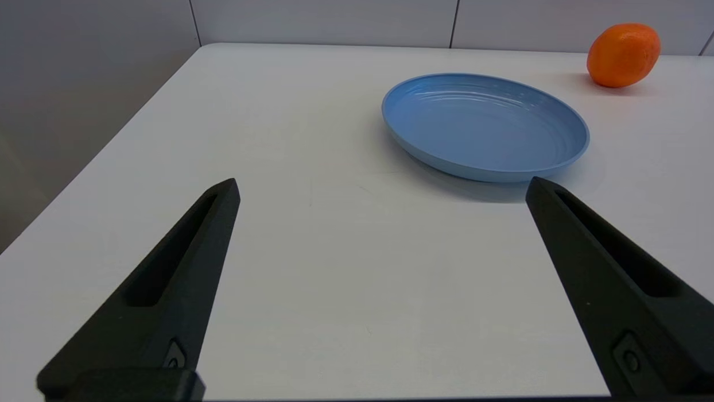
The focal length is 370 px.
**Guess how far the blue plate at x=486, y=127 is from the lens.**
15.6in

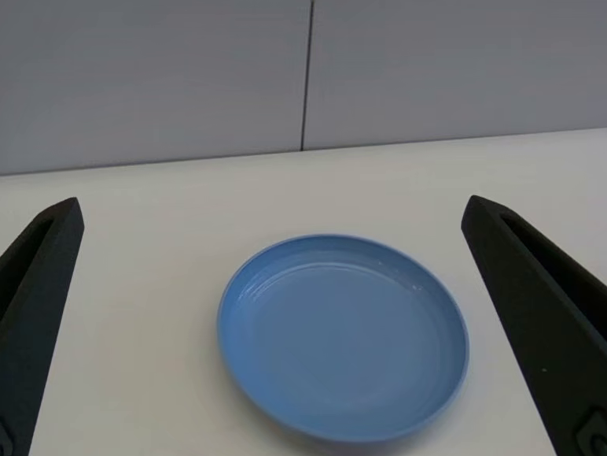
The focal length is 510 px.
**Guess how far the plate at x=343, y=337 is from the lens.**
17.0in

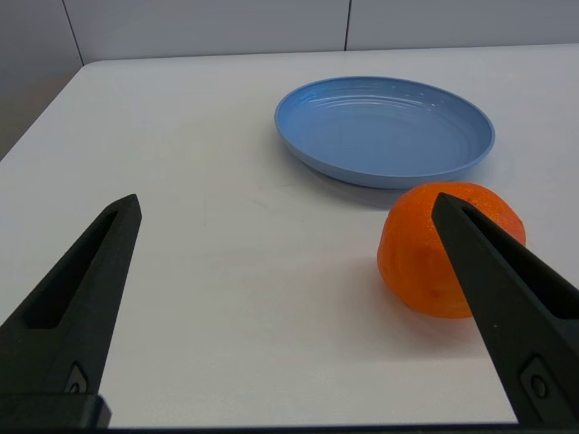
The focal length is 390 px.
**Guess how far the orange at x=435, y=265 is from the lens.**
8.3in

